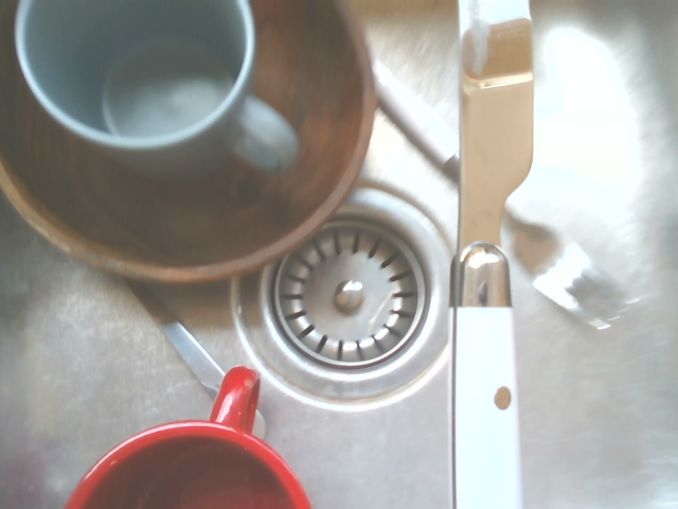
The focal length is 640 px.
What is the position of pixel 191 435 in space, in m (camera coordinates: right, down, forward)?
(-0.054, 0.067, 0.234)

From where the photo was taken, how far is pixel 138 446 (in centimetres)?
23.7

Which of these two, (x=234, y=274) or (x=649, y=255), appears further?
(x=649, y=255)

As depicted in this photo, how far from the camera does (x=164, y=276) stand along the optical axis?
0.27 meters

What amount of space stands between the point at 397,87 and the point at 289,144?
10.0cm

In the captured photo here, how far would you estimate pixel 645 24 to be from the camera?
1.116ft

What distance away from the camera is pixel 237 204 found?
319 mm

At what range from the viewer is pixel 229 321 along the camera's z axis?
0.32 metres

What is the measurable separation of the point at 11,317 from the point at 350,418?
0.570 feet

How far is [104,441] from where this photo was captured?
0.31m

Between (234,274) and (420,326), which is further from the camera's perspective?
(420,326)

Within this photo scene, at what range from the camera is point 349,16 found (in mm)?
300

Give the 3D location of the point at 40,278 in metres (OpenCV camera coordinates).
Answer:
(-0.149, 0.015, 0.322)

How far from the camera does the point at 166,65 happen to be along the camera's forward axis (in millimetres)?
322

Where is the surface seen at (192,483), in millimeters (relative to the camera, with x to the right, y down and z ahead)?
(-69, 109, 300)

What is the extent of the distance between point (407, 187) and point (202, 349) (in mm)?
132

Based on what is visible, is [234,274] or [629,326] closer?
[234,274]

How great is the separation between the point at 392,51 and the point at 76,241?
18.7 centimetres

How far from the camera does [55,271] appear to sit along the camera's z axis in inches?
12.71

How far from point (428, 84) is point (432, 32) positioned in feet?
0.10

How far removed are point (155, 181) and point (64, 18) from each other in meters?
0.08
